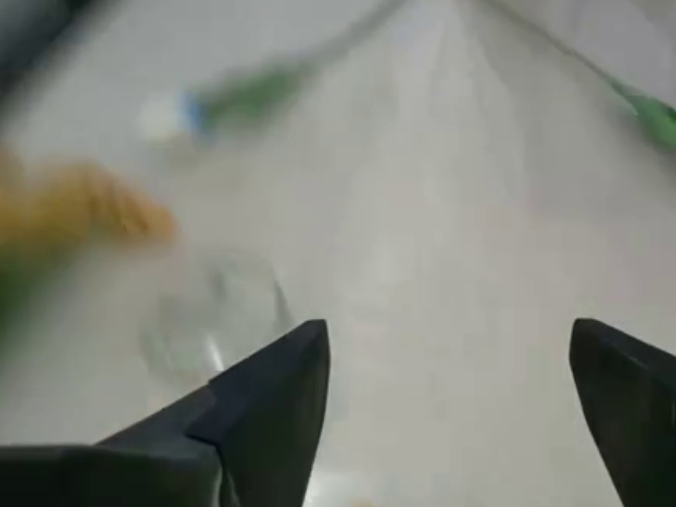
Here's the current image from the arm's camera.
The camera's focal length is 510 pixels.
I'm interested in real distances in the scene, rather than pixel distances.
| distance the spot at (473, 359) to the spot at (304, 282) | 115 millimetres |
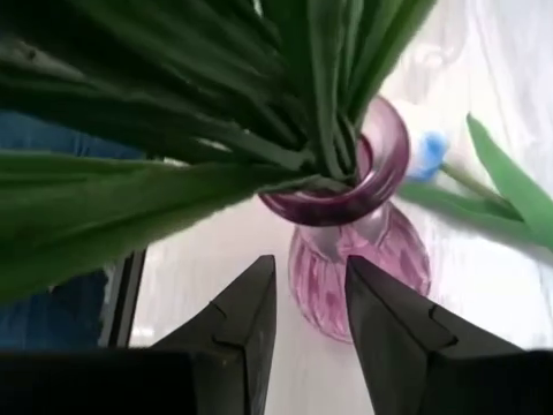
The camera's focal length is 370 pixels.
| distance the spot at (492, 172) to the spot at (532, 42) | 98 millimetres |
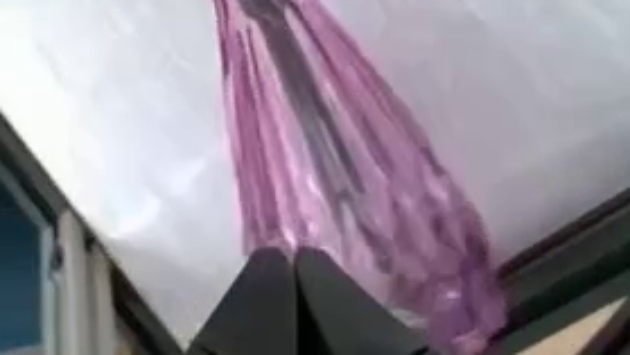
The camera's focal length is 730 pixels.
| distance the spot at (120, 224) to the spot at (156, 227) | 15 millimetres |
